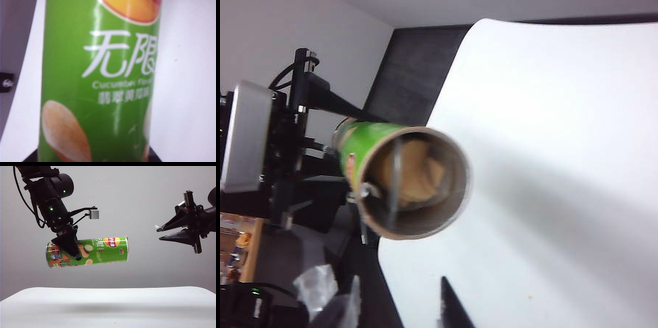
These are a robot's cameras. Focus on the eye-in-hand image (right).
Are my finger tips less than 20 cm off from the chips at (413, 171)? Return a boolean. True
